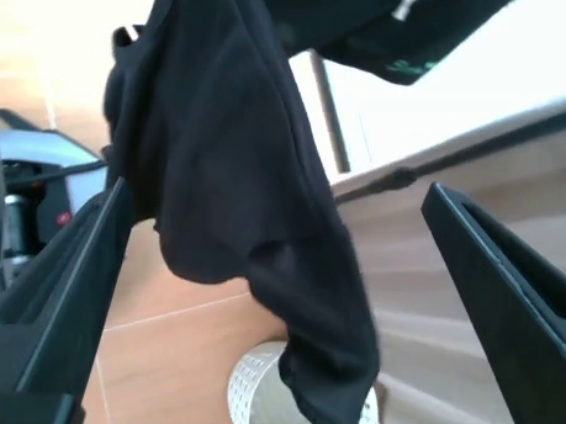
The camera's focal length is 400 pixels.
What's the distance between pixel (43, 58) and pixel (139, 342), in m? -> 0.93 m
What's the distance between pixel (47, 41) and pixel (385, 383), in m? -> 1.47 m
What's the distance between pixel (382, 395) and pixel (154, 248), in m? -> 0.83 m
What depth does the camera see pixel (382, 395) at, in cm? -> 122 cm
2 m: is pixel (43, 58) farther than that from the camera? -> no
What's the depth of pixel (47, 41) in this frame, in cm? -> 117 cm
